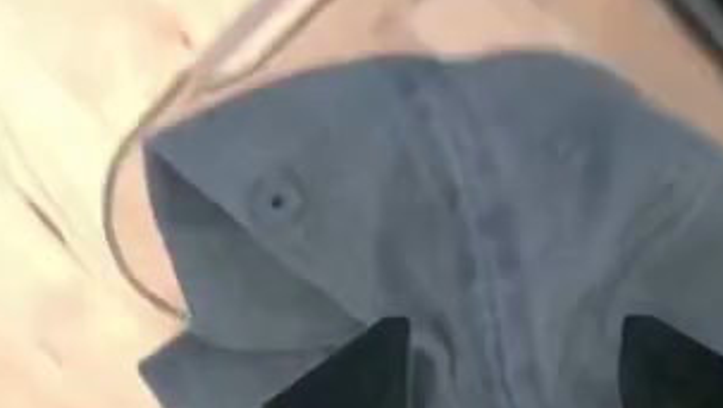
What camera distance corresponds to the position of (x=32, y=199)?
0.31 meters

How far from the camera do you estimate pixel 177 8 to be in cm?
29.8

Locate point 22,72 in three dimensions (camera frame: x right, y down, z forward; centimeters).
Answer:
(-12.4, -4.8, 30.2)

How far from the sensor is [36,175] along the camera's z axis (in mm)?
306

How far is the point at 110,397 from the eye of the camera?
31.3 cm

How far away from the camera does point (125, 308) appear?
309 mm

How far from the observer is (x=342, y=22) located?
296 millimetres

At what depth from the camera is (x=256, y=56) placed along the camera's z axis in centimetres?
29.9

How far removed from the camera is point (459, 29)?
0.966 feet

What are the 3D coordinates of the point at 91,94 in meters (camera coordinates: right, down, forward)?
(-0.099, -0.041, 0.302)
